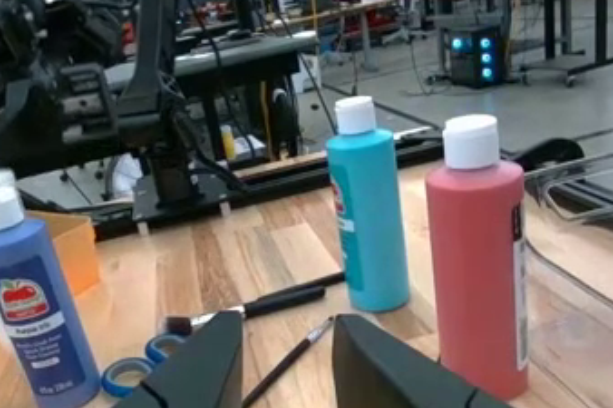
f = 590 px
A stop to keep the white cap located at column 470, row 131 from being shoved away by the gripper should go on which side of the white cap located at column 470, row 131, left or right, in the camera's view?
A: right
B: left
Answer: A
Which direction of camera yaw, right or left, would take the pink bottle located at column 477, row 182 farther from the middle of the image?
A: left
B: right
Answer: A
